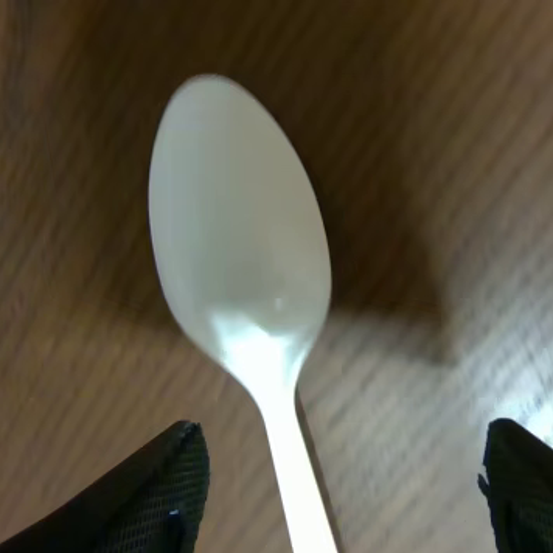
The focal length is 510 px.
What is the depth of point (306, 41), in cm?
9.5
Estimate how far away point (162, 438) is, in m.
0.083
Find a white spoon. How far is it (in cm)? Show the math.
Position in the image: (239, 246)
Edges: (188, 336), (329, 301)
Size in pixels = √((329 − 188)² + (336 − 301)²) = 145 px
Physical size ≈ 3.3 cm
Depth = focal length × physical size ÷ size in pixels = 510 × 3.3 ÷ 145 = 11.6 cm
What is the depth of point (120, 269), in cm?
11.2
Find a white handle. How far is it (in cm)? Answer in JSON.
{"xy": [308, 527], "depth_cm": 12.7}
